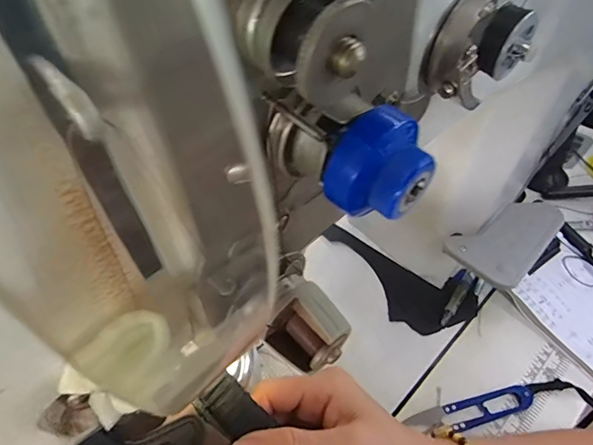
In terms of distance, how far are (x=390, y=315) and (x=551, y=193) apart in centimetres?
29.3

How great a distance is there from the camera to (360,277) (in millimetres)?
483

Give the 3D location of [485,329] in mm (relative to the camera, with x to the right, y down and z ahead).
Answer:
(197, 111, 449)

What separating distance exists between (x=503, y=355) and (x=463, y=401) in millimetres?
67

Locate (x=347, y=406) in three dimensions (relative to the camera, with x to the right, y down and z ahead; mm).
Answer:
(28, 99, 240)

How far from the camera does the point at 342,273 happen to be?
48.6 centimetres

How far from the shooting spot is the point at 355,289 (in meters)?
0.473

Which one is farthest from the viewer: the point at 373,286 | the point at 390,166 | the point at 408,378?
the point at 373,286

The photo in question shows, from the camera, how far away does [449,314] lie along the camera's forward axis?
0.450m

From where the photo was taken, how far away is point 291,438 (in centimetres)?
22.1

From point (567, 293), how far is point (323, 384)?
0.339 metres

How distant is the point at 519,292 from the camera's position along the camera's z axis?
45.6 centimetres

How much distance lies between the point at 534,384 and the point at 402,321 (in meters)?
0.130

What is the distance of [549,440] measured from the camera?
31.5 cm

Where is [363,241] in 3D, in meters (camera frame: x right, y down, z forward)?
(0.081, 0.022, 0.516)

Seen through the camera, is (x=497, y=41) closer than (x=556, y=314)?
Yes

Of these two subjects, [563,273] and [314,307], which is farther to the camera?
[563,273]

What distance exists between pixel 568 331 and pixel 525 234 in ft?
0.382

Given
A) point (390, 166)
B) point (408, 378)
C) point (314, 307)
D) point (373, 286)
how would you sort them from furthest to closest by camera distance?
point (373, 286)
point (408, 378)
point (314, 307)
point (390, 166)

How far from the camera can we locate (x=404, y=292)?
0.471 meters

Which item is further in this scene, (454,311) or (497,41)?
(454,311)

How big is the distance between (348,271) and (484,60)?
37.7 centimetres

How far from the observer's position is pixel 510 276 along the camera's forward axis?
14.63 inches
